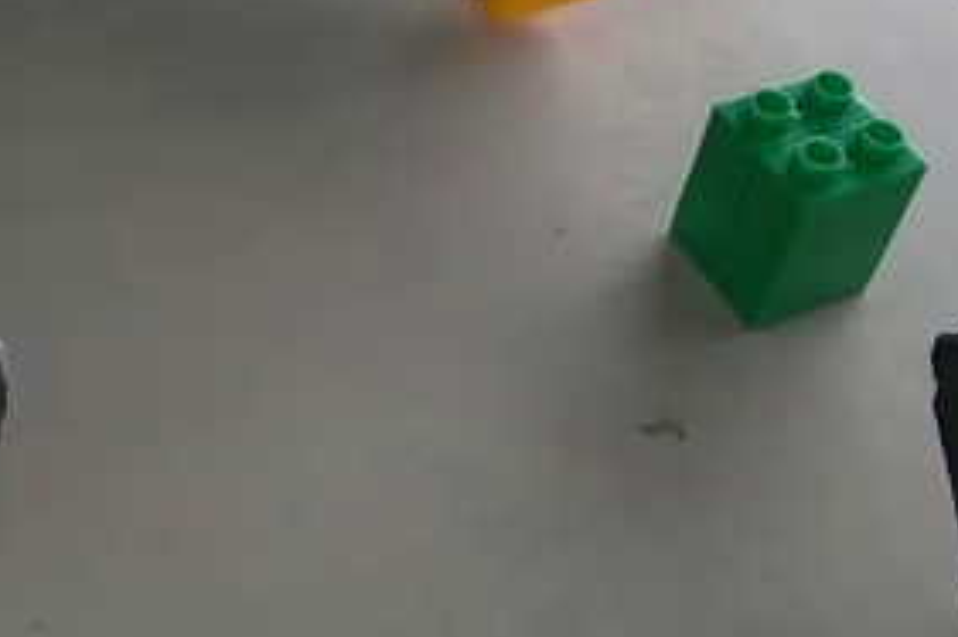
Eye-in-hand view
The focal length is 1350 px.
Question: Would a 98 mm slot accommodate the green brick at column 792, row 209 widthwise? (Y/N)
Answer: Y

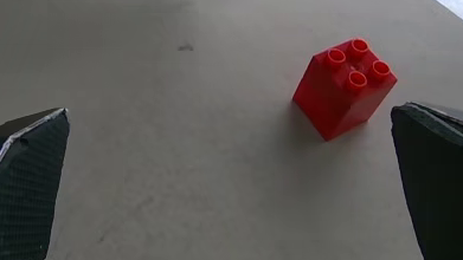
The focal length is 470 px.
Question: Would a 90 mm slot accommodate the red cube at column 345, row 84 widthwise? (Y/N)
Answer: Y

